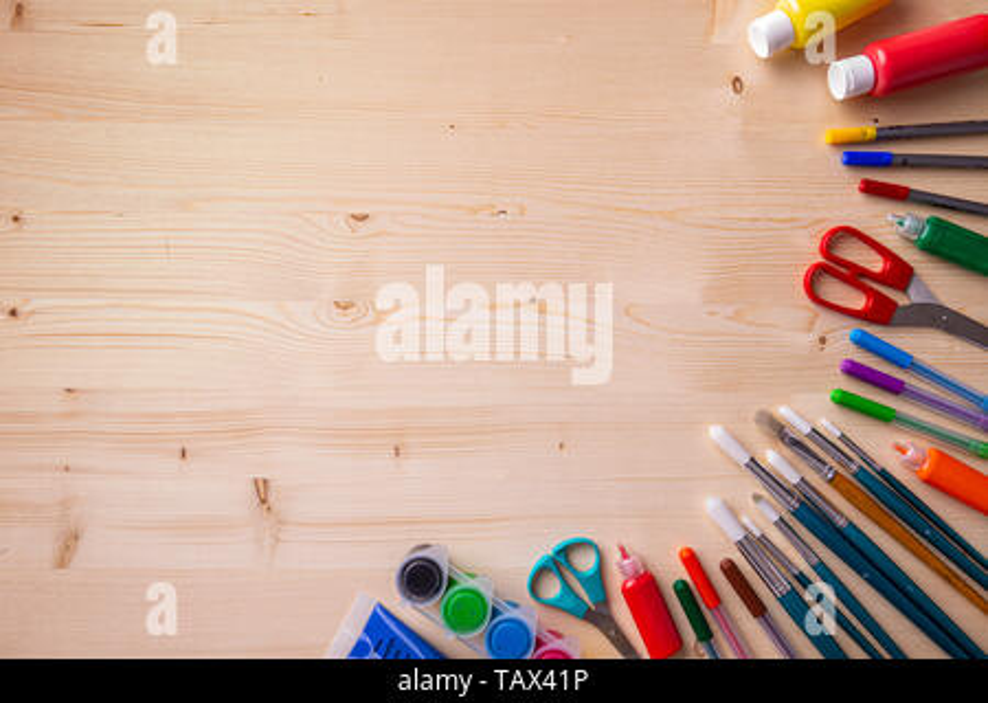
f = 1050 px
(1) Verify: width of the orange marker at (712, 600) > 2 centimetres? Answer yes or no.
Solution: No.
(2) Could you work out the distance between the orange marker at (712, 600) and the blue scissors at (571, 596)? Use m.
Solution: 0.076 metres.
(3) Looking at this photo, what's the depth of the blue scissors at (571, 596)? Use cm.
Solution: 56.9 centimetres.
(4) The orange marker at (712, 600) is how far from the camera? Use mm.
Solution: 569 millimetres.
